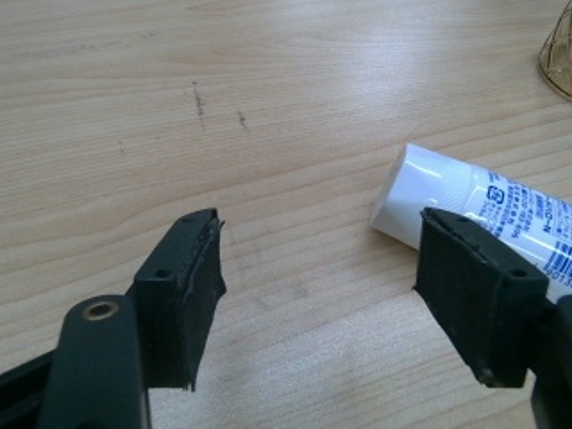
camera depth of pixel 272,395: 13.4 cm
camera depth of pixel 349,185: 18.7 cm
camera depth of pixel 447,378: 14.0 cm
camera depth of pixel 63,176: 18.4 cm
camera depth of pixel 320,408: 13.2 cm
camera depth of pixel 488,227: 13.6 cm
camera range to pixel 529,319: 7.1 cm
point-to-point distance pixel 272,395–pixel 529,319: 9.1 cm
